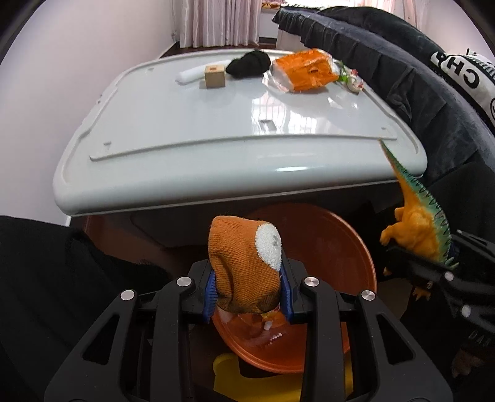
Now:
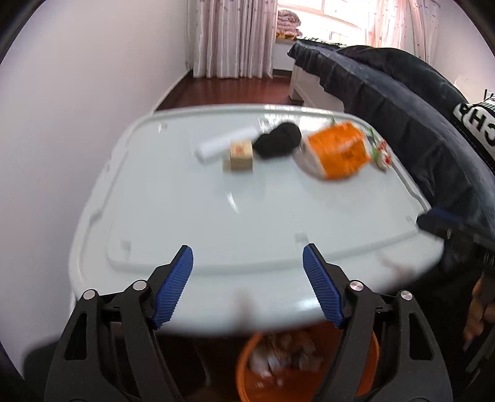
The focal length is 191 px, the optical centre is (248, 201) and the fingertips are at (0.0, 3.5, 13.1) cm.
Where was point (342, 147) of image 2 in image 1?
[307, 64]
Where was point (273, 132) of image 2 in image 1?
[244, 57]
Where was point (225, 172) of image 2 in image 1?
[201, 89]
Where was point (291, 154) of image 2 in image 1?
[262, 77]
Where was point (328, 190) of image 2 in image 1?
[296, 98]
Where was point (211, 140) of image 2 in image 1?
[190, 69]
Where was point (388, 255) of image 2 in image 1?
[361, 145]
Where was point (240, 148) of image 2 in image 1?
[213, 68]
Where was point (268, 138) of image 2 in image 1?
[239, 62]
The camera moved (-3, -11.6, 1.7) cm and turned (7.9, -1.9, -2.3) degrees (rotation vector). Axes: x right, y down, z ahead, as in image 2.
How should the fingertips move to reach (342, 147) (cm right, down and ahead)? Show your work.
Same point in image 1: (307, 64)
Lens distortion: too large to triangulate
Depth by eye ≈ 27.7 cm
Right of the camera ≈ 15.3 cm
Down from the camera ≈ -8.8 cm
From the fingertips = (right, down, depth) - fingertips = (15.3, -8.8, 27.7) - (0.0, 3.5, 13.1) = (15.3, -12.3, 14.6) cm
Between the fingers? no
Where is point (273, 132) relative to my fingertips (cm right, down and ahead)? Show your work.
Same point in image 1: (244, 57)
Lens distortion: too large to triangulate
Depth by eye ≈ 30.5 cm
Right of the camera ≈ 4.2 cm
Down from the camera ≈ -11.7 cm
From the fingertips = (right, down, depth) - fingertips = (4.2, -11.7, 30.5) - (0.0, 3.5, 13.1) = (4.2, -15.2, 17.4) cm
Between the fingers? no
